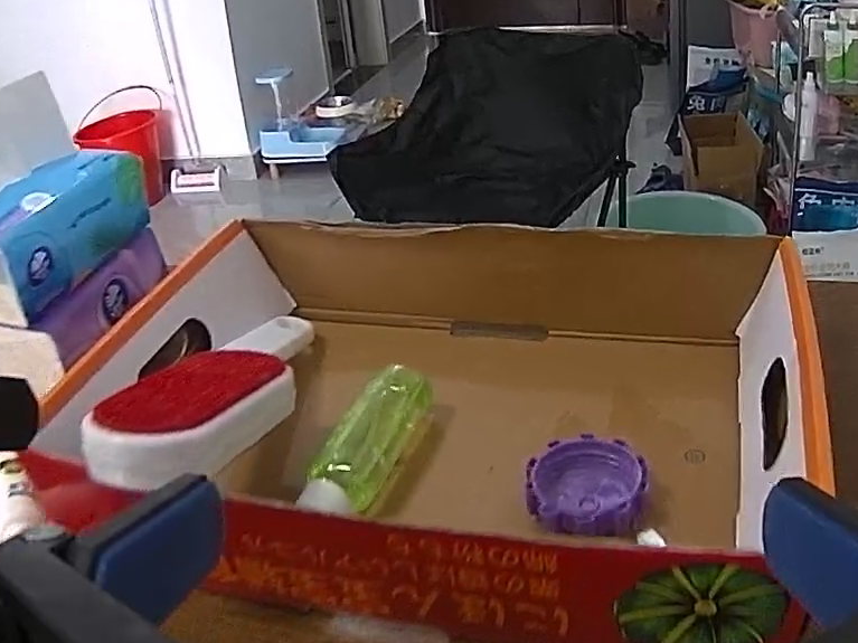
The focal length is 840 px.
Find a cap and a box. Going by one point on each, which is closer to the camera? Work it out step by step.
Cap: at (583, 487), depth: about 35.1 cm
Box: at (670, 346), depth: about 47.7 cm
Comparison: 35.1 < 47.7
Answer: cap
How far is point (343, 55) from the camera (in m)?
3.78
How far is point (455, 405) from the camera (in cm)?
44.5
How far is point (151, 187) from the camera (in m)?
2.77
